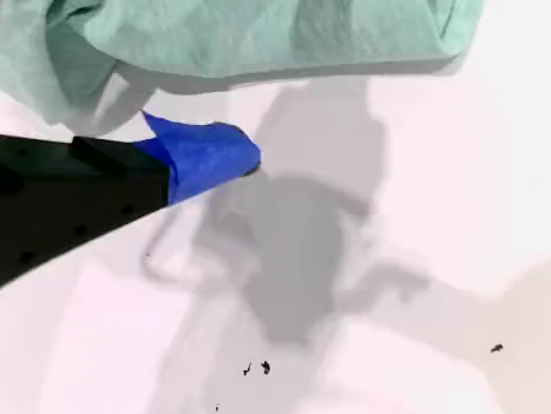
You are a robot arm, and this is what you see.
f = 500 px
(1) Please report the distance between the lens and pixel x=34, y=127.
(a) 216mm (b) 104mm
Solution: (a)
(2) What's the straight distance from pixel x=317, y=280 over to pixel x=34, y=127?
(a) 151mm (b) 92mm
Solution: (a)
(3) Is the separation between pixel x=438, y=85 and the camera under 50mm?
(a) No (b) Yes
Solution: (a)
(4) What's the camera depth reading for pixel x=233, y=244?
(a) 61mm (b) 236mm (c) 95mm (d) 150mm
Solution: (d)
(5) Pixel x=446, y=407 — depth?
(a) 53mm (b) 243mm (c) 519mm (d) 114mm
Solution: (d)
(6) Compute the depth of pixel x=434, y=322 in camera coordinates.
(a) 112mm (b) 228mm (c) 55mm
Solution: (a)
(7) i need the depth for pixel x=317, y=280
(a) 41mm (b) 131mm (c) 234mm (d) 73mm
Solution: (b)
